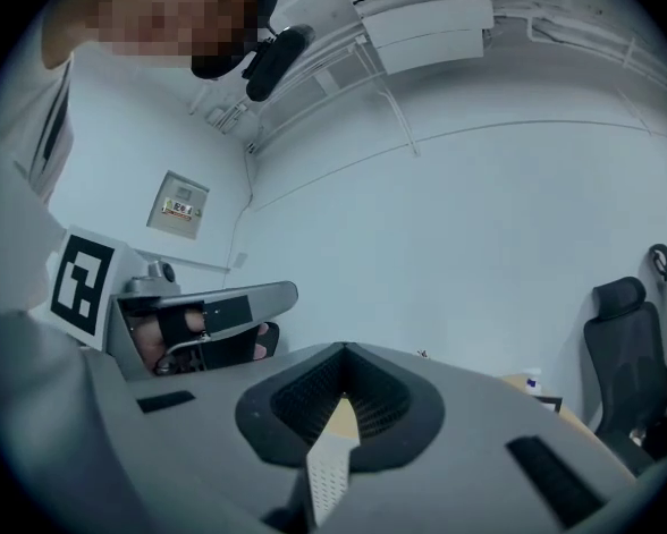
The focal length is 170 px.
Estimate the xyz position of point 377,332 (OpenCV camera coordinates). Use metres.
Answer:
(0.234, 0.359, 0.878)

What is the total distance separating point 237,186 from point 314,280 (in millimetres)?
1573

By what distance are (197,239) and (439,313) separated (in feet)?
6.524

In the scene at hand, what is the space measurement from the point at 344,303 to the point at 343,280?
0.139m

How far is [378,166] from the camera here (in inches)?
41.09

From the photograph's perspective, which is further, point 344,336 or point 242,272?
point 242,272

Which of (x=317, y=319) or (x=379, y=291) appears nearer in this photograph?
(x=379, y=291)

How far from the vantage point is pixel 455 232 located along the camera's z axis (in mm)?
736

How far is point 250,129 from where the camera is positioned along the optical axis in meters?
1.651

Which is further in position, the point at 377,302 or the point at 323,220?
the point at 323,220

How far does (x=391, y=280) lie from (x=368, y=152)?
0.956 meters

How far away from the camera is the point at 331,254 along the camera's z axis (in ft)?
3.714

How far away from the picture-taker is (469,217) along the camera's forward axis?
0.704m

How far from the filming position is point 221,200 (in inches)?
63.61

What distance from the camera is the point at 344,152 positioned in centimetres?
123.3

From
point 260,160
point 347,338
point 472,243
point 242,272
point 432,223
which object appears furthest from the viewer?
point 260,160

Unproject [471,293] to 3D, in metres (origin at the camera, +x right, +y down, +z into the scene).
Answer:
(0.639, 0.125, 0.657)

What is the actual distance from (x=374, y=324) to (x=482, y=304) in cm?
55.0

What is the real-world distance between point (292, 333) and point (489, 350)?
1210 millimetres

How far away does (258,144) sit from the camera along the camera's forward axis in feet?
6.079

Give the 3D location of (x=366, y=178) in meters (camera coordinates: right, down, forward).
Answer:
(0.225, -0.608, 1.078)

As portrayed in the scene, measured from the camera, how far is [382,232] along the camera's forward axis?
957 mm

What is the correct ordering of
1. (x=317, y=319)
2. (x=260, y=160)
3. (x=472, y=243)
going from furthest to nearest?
(x=260, y=160) → (x=317, y=319) → (x=472, y=243)
